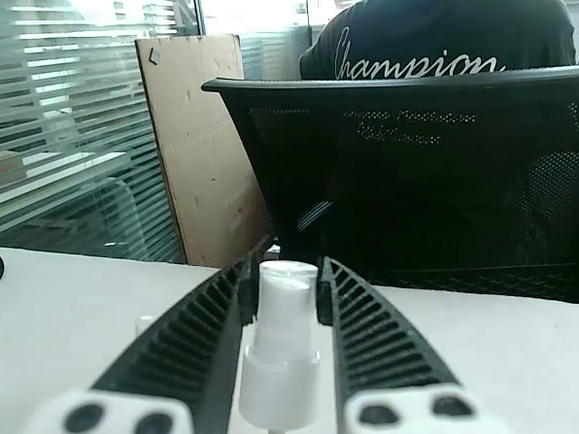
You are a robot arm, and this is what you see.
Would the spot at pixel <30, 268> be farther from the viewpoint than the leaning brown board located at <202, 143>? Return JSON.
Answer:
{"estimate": false}
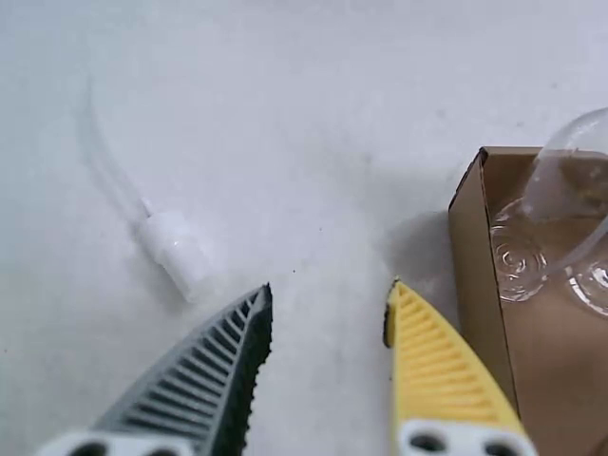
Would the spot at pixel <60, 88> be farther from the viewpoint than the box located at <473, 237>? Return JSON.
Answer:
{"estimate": true}
